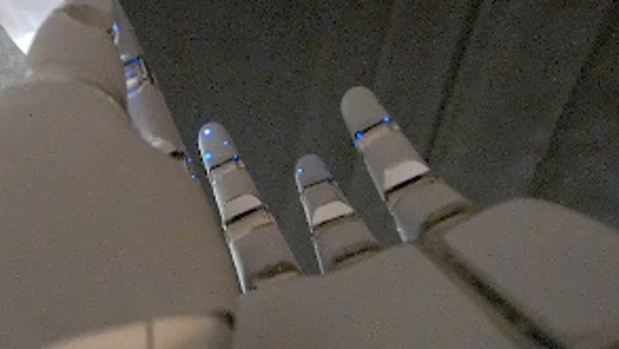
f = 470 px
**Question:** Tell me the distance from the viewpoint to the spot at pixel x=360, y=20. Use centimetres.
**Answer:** 60.8

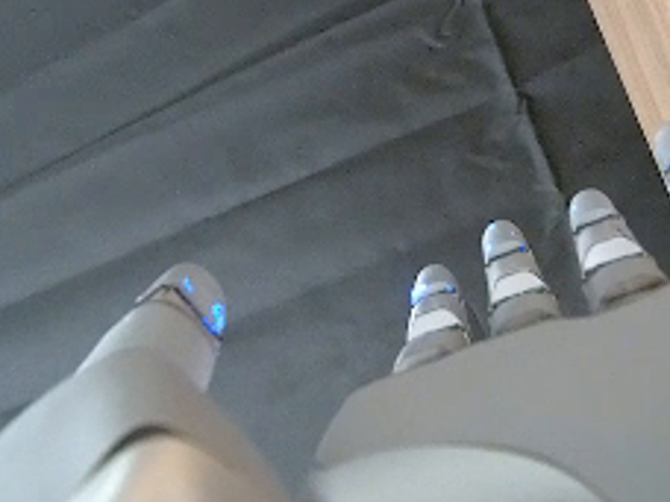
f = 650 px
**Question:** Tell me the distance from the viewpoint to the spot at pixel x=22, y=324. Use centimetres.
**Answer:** 62.2

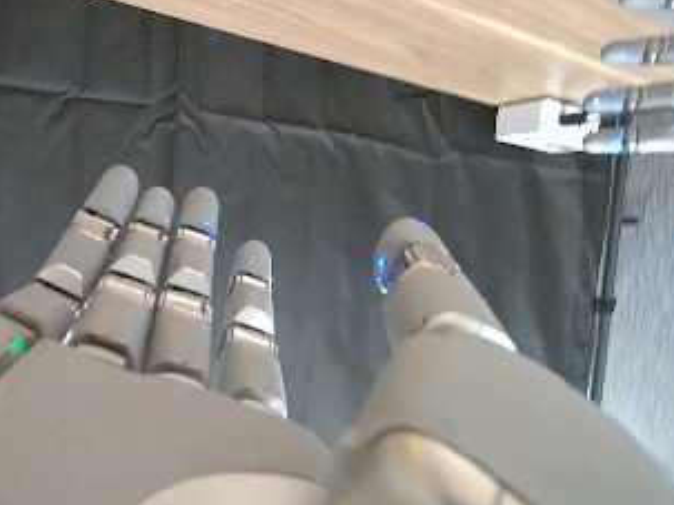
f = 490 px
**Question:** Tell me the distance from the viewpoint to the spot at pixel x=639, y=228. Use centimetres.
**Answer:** 185.7

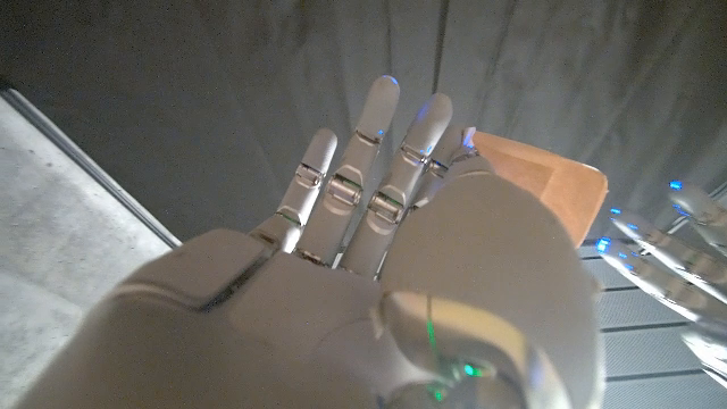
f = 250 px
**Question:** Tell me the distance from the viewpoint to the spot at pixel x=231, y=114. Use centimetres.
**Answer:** 50.2

